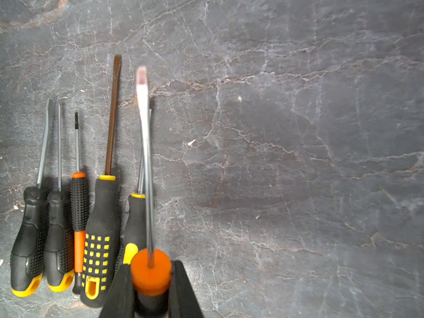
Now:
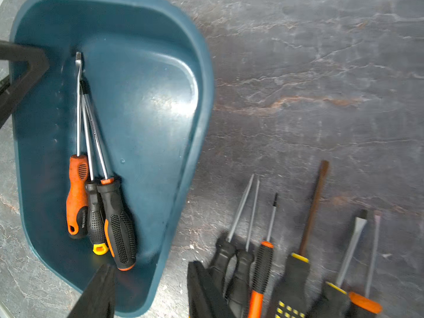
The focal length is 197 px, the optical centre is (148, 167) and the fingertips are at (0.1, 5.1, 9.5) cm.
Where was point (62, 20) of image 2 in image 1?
out of view
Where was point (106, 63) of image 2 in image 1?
out of view
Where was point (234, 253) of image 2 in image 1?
[45, 198]
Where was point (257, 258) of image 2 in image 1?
[70, 194]
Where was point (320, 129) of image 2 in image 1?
[110, 17]
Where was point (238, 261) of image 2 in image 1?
[51, 205]
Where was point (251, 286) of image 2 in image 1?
[70, 228]
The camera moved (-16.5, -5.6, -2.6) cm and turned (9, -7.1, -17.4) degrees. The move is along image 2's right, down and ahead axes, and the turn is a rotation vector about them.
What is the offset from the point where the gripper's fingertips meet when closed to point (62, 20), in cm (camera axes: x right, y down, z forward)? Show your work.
In image 1: out of view, so can't triangulate
Depth by eye ≈ 16.2 cm
Right of the camera ≈ -7.1 cm
Down from the camera ≈ -11.2 cm
Offset = (right, down, depth) - fingertips = (-7.1, -11.2, 16.2) - (0.1, 5.1, 9.5) = (-7.2, -16.3, 6.7) cm
Between the fingers? no
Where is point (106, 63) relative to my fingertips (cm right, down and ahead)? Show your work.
In image 1: out of view, so can't triangulate
Depth by eye ≈ 19.2 cm
Right of the camera ≈ -4.1 cm
Down from the camera ≈ -9.4 cm
Offset = (right, down, depth) - fingertips = (-4.1, -9.4, 19.2) - (0.1, 5.1, 9.5) = (-4.2, -14.5, 9.7) cm
Between the fingers? no
